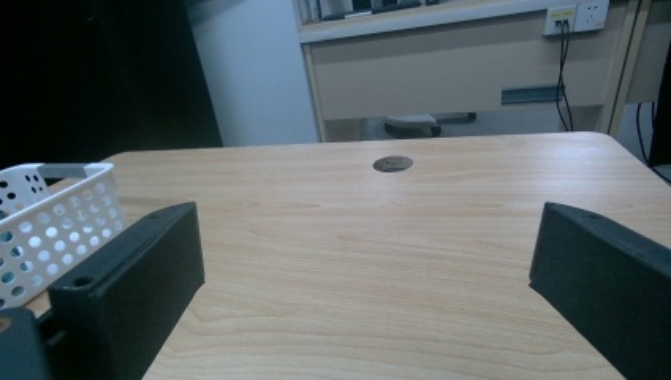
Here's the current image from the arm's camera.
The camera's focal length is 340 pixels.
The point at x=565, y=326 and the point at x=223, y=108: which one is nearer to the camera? The point at x=565, y=326 is closer.
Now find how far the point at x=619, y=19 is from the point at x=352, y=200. 1256 millimeters or so.
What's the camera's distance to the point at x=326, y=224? That's 331 millimeters.
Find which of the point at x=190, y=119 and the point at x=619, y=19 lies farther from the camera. The point at x=190, y=119 is more distant.
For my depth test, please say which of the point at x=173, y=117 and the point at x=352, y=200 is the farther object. The point at x=173, y=117 is deeper.
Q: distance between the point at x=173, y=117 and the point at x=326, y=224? It's about 1317 millimeters.
